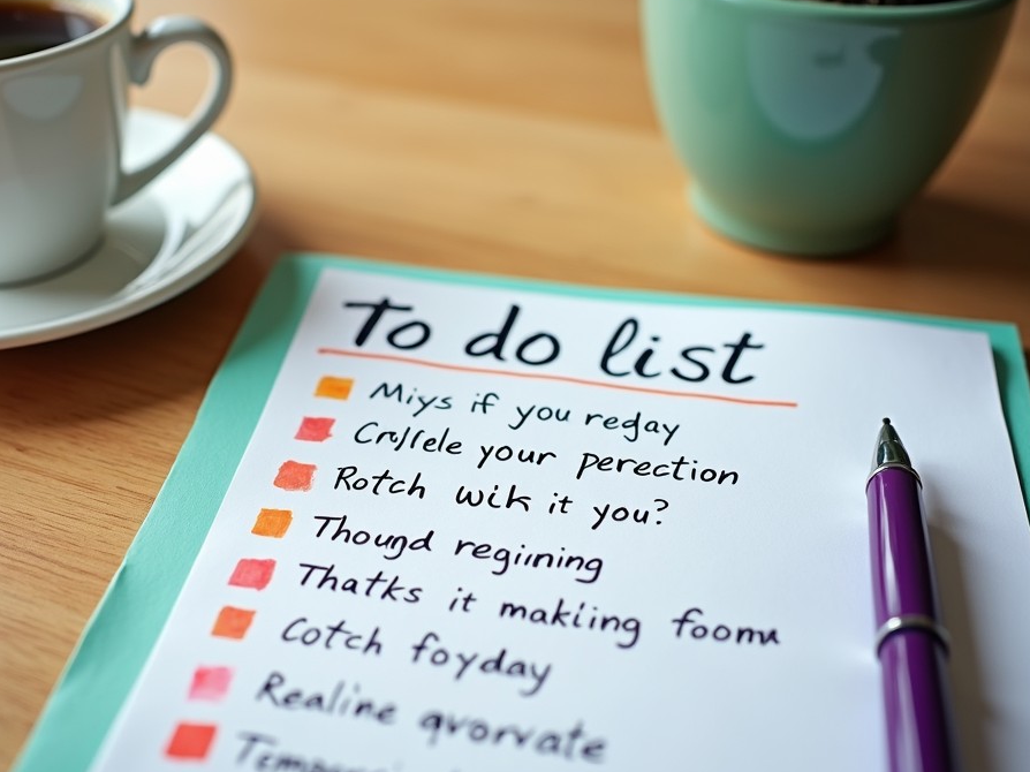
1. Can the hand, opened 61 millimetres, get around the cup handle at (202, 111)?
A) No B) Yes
B
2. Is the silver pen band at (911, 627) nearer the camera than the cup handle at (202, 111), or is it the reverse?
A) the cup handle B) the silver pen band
B
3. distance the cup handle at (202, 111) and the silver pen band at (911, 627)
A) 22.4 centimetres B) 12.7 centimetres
A
